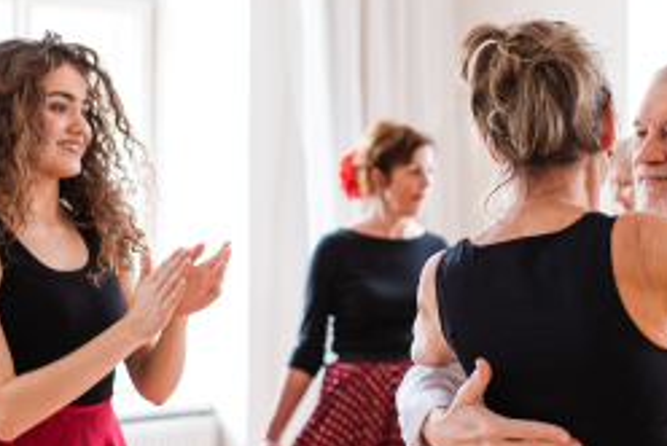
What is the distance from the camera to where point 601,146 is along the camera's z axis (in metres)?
1.60

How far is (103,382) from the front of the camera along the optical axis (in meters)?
2.30

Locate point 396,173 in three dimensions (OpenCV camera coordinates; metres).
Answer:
(0.19, -0.14, 3.63)

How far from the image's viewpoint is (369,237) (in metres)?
3.64

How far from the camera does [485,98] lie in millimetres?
1599

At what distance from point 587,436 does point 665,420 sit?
96 millimetres

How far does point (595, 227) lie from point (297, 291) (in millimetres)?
3140

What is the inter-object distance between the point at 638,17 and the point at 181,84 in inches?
68.6

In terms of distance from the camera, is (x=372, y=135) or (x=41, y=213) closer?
(x=41, y=213)

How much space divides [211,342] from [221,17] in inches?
47.6

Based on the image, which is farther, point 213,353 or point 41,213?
point 213,353

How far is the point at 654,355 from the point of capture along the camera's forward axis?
4.73 feet

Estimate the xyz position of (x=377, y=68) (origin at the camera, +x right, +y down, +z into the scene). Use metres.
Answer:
(0.17, -0.57, 4.64)

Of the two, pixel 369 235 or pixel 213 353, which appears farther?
pixel 213 353

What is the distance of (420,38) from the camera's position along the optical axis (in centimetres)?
478

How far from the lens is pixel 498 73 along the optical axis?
5.13 ft

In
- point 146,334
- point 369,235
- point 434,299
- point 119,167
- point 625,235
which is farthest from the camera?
point 369,235

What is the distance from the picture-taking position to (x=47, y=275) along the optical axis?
7.38 ft

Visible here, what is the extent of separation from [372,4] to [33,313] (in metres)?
2.69

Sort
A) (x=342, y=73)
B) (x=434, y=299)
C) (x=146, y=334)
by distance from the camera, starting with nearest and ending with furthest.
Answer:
1. (x=434, y=299)
2. (x=146, y=334)
3. (x=342, y=73)

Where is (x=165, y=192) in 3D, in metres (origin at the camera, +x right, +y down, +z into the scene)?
(-0.65, -0.12, 4.94)

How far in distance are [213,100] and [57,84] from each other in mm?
2342

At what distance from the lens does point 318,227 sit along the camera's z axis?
14.9 feet
